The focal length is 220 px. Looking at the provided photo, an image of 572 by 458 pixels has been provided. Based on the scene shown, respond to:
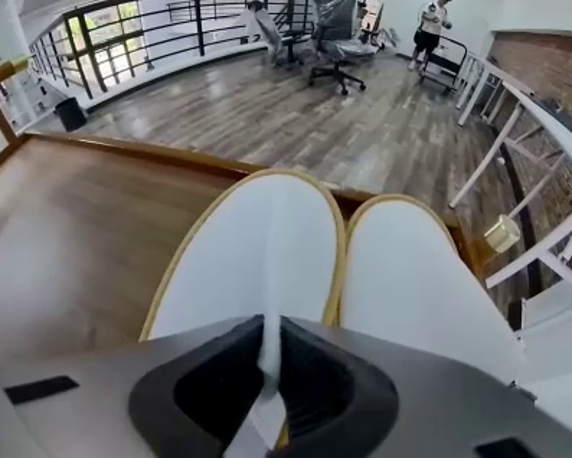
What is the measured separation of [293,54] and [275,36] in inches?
12.92

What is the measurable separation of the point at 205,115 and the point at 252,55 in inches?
80.47

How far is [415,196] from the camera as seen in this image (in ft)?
3.904

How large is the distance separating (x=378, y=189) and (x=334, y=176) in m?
0.261

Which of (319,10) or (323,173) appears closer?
(323,173)

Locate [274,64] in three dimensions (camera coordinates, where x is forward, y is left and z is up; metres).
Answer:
(2.287, 0.124, 2.057)

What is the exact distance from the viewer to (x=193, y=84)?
1.890 meters

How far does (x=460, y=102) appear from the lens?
7.594ft

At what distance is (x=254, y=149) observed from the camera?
4.264 feet

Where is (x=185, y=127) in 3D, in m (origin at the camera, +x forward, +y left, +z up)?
(1.402, 0.740, 0.743)

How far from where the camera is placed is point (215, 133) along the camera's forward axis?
4.508 feet

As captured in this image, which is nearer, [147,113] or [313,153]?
[313,153]

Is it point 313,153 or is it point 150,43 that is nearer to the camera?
point 313,153

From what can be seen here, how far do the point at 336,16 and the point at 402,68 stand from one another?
2.411 m

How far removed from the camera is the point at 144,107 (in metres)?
1.567

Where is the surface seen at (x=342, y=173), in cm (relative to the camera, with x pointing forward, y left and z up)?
(124.3, -33.4, 32.4)

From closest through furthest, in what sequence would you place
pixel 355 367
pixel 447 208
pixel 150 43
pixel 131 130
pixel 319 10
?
pixel 355 367 → pixel 447 208 → pixel 131 130 → pixel 319 10 → pixel 150 43

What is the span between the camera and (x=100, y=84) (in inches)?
57.74

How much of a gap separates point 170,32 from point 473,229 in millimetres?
3517

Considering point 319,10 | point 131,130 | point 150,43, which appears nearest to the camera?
point 131,130

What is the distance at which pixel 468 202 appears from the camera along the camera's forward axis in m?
1.222

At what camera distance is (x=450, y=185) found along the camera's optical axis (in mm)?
1296

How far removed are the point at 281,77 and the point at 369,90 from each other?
3.389ft
